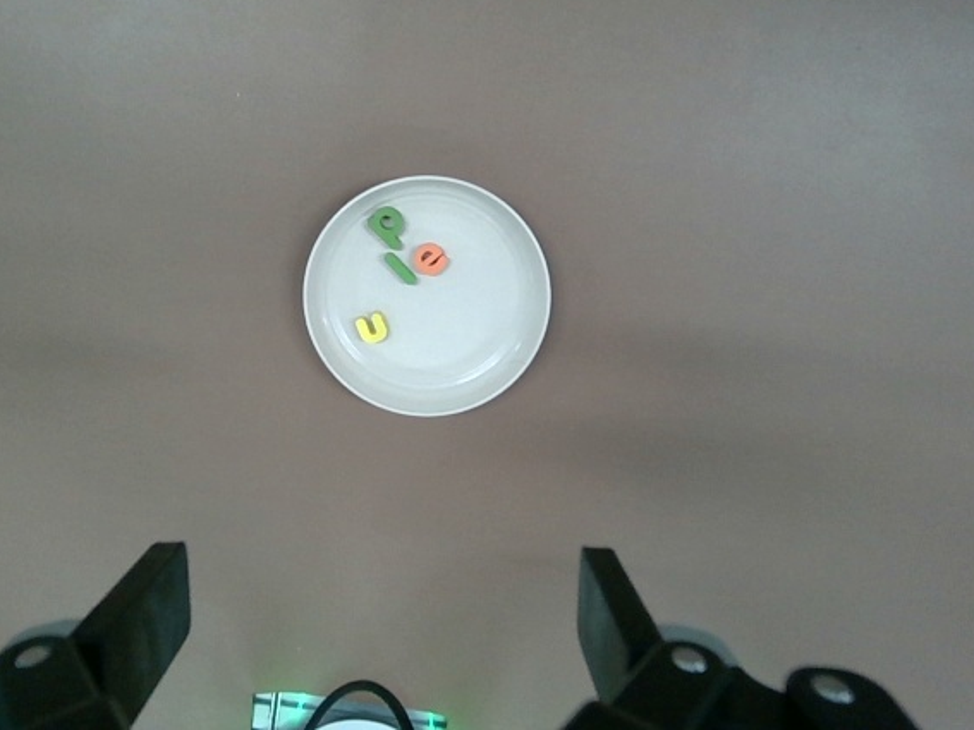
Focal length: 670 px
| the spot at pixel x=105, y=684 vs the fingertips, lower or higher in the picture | Lower |
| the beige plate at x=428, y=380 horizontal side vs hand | Right |
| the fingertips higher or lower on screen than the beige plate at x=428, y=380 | Lower |
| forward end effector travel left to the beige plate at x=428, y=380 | 40.3 cm |
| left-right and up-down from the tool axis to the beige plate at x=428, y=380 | Right by 1.0 cm, then down by 3.8 cm |
